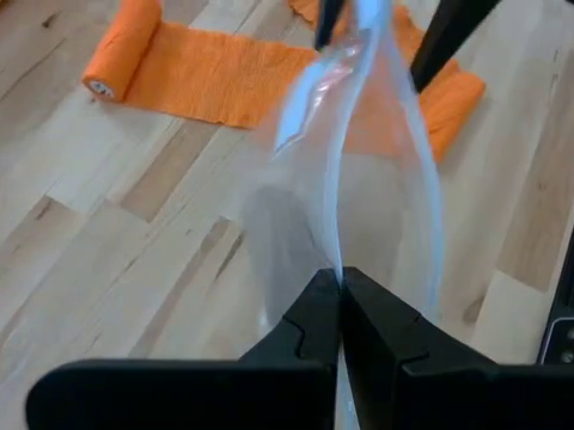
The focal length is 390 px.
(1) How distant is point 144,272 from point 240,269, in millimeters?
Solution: 75mm
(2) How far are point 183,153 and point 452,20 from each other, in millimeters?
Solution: 253mm
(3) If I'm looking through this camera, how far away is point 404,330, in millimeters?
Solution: 68mm
